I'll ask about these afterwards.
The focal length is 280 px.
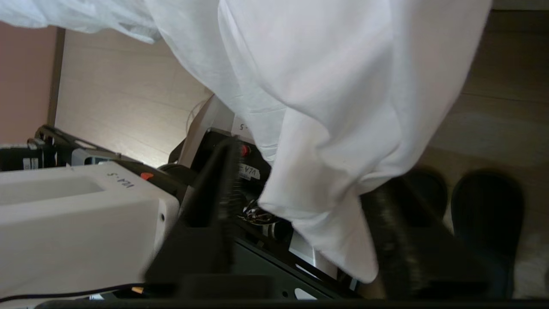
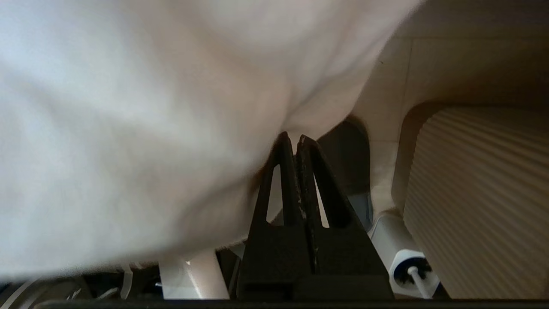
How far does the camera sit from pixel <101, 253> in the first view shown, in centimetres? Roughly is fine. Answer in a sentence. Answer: It's 31 centimetres away.
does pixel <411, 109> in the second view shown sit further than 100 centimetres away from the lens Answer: nope
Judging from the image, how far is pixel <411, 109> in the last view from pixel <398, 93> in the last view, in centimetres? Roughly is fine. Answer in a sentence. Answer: My estimate is 5 centimetres.
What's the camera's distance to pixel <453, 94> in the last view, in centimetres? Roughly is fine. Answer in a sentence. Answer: Its depth is about 59 centimetres.
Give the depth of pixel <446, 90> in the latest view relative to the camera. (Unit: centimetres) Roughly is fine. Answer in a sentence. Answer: It's about 59 centimetres away.
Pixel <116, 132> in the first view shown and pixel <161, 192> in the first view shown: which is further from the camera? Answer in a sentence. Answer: The farther one is pixel <116, 132> in the first view shown.
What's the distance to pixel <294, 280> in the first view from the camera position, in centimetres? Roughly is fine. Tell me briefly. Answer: Depth: 26 centimetres.
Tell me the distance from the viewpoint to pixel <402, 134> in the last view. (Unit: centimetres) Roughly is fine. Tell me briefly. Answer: 61 centimetres or so.
